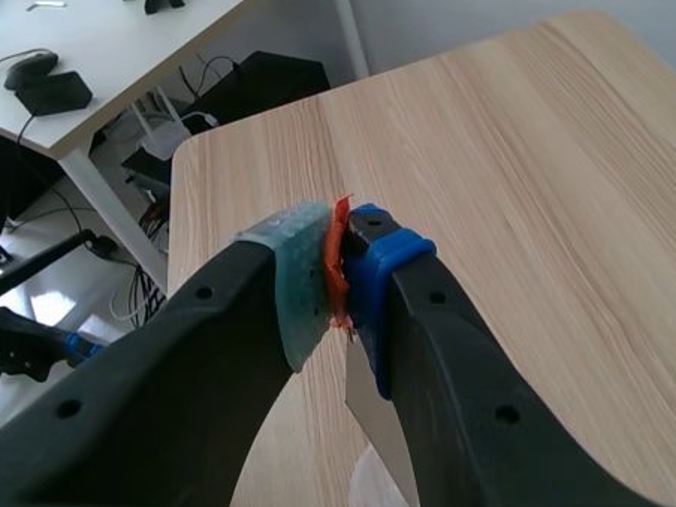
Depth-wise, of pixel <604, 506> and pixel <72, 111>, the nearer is pixel <604, 506>.
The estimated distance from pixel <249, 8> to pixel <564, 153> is 66.7 centimetres.
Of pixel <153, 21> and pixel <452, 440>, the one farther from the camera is pixel <153, 21>.
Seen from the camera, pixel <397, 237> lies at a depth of 10.7 centimetres.
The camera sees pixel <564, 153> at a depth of 57.9 centimetres.
